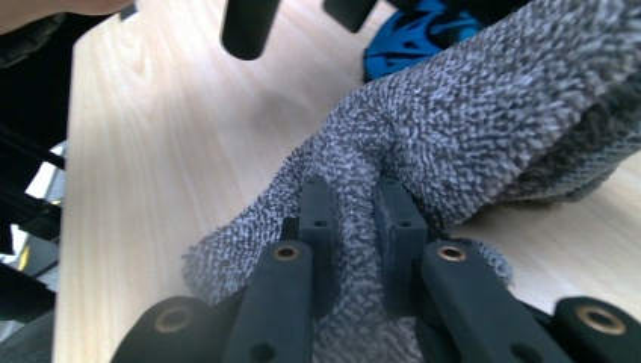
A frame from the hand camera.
What is the depth value of the grey fuzzy cloth @ (x=469, y=144)? Answer: 0.078 metres.
What is the depth value of the point at (x=315, y=269)? Answer: 0.074 metres.
What is the depth value of the point at (x=579, y=120)? Answer: 0.071 metres.
What is the depth value of the point at (x=523, y=130)? Answer: 0.069 metres.
What is the depth value of the point at (x=229, y=44)? Answer: 0.164 metres.
What is the depth value of the point at (x=390, y=35)? Answer: 0.152 metres.
Estimate the camera's range to the point at (x=297, y=232). Answer: 0.086 metres.
distance camera the point at (x=165, y=215) Answer: 0.172 metres.
